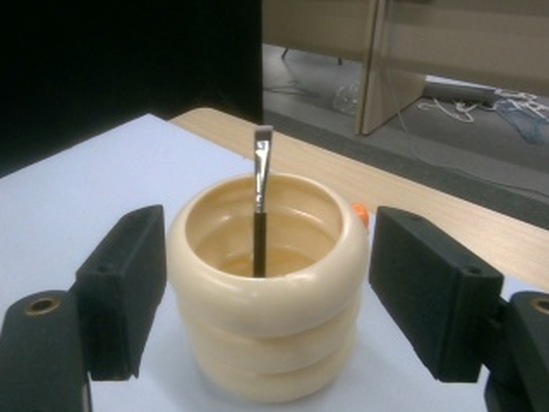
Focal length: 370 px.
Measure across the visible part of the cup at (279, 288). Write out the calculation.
Real size: about 8.8 cm
Edge pixels: (174, 288), (361, 288)
Size in pixels = 361 - 174 = 187 px
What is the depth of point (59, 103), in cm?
80.2
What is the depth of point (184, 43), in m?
1.029
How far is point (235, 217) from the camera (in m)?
0.229
